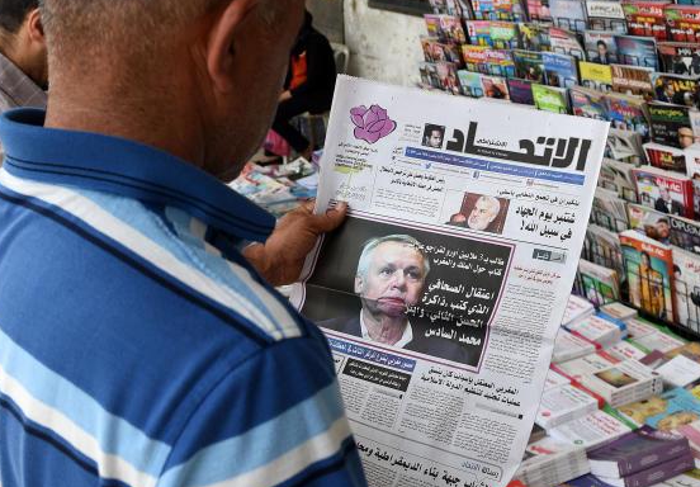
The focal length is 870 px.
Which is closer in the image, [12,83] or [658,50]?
[12,83]

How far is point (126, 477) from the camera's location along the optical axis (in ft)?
1.97

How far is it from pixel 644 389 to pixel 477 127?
1.19 metres

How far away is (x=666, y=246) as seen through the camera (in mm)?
2373

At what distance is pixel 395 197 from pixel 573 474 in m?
0.90

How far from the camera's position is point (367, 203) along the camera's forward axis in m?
1.21

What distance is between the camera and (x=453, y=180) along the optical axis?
118cm

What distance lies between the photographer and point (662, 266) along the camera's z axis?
239 cm

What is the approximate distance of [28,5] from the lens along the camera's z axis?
1716 millimetres

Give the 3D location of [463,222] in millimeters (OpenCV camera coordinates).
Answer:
(150, -28, 1154)

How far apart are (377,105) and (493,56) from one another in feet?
6.88

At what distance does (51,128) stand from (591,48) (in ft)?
7.52

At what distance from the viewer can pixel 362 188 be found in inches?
48.2

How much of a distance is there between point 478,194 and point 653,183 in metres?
1.43

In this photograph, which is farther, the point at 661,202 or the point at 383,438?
the point at 661,202

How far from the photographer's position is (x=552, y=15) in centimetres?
288

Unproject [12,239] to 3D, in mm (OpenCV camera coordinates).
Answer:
(-268, -4, 686)

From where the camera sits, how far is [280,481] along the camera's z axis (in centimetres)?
60

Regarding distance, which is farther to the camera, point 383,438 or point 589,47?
point 589,47

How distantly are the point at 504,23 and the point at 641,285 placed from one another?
1.13m

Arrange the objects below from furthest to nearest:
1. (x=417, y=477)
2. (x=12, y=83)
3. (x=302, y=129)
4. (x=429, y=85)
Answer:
(x=302, y=129), (x=429, y=85), (x=12, y=83), (x=417, y=477)

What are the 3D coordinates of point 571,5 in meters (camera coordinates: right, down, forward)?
(0.70, -0.75, 2.76)

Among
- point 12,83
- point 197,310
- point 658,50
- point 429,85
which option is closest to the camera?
point 197,310
